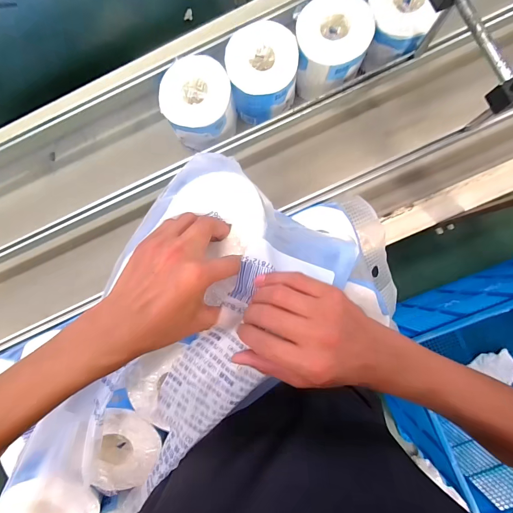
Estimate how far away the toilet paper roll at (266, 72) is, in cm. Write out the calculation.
Endpoints: (260, 20), (260, 123)
Real span ≈ 17.0 cm
Apparent span = 123 − 20 = 103 px
Focal length ≈ 310 px
Depth = focal length × real span ÷ apparent span = 310 × 17.0 ÷ 103 = 51.2 cm
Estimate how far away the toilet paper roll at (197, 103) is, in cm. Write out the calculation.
Endpoints: (197, 54), (197, 151)
Real span ≈ 16.2 cm
Apparent span = 151 − 54 = 97 px
Depth = focal length × real span ÷ apparent span = 310 × 16.2 ÷ 97 = 51.8 cm
